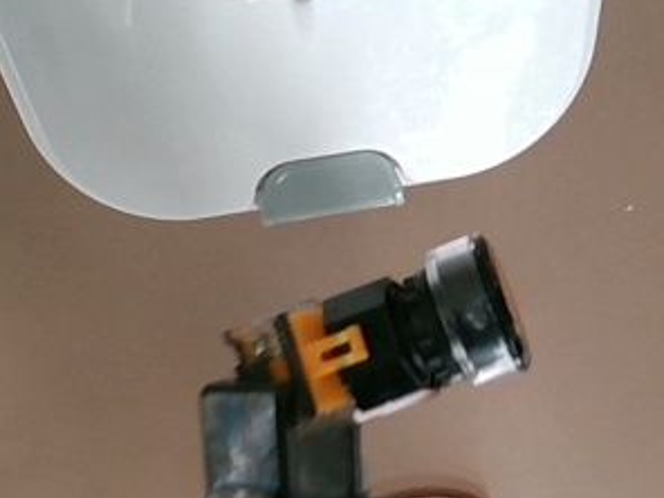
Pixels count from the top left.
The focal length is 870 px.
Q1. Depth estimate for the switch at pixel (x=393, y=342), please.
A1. approximately 246 mm

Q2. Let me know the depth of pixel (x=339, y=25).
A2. approximately 342 mm

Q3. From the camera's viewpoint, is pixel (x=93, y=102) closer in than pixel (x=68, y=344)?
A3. yes

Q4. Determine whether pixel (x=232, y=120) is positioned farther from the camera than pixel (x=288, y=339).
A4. yes

